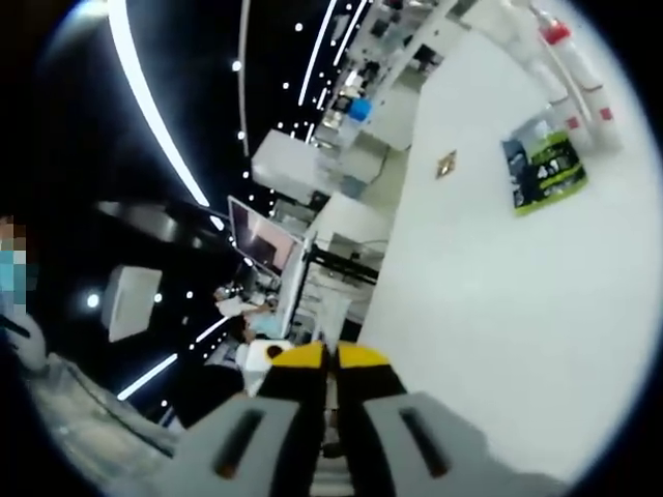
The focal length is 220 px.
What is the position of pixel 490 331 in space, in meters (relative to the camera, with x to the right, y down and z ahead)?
(0.176, 0.095, 0.179)

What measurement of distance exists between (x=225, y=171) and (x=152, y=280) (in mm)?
2588

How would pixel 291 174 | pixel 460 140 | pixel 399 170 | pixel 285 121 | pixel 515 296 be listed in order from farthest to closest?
pixel 285 121, pixel 291 174, pixel 399 170, pixel 460 140, pixel 515 296

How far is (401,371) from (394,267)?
23.3 cm

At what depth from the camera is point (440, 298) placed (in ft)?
0.94

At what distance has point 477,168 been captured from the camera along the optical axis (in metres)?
0.30

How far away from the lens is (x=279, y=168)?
4215 millimetres

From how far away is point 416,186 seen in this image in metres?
0.50

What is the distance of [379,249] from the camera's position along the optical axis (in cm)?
208.3

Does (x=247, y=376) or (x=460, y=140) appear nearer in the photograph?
(x=247, y=376)

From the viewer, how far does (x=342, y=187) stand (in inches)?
170.61

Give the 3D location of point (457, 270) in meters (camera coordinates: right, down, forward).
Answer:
(0.182, 0.035, 0.275)

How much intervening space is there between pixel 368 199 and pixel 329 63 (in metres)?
4.39

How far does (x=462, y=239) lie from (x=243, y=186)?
17.356ft

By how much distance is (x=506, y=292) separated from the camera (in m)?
0.18

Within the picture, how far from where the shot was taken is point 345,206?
2.03 meters

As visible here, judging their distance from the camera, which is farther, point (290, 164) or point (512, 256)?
point (290, 164)
